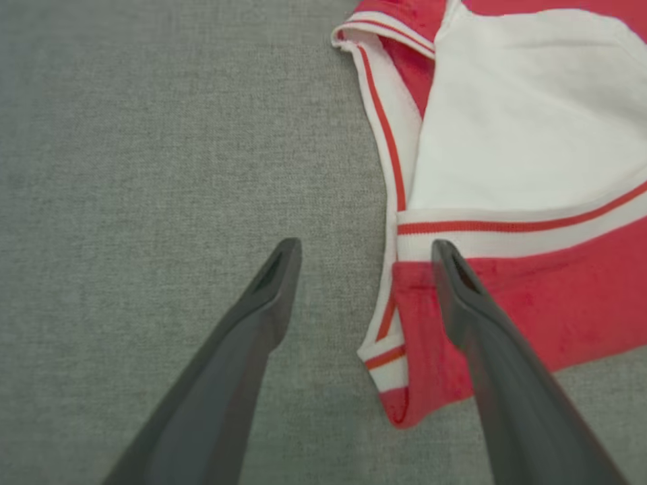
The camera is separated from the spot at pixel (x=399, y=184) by 13.2 centimetres.
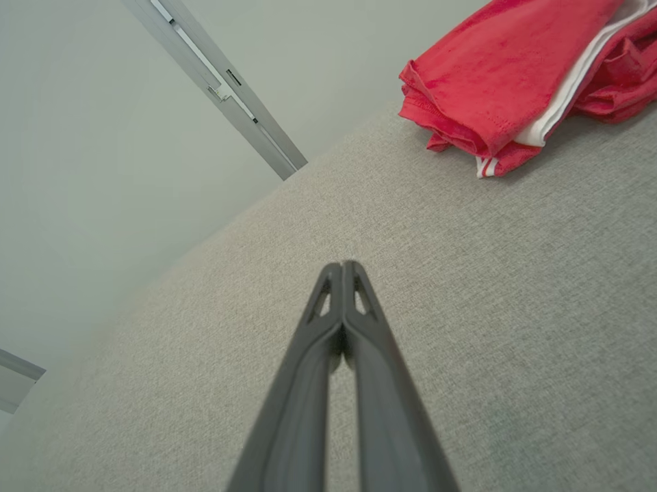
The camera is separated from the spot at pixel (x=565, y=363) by 14.6 centimetres.
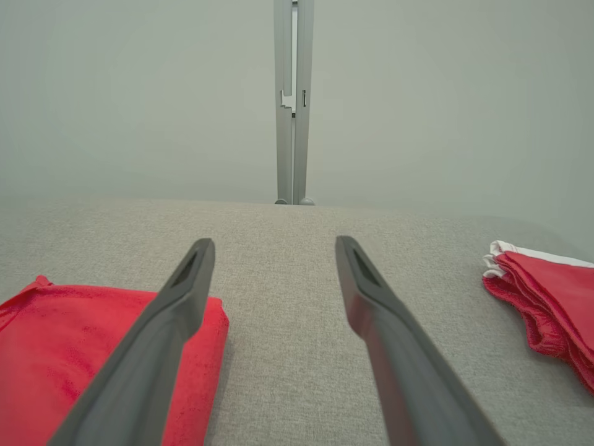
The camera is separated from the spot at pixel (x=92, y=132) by 74.4 centimetres.
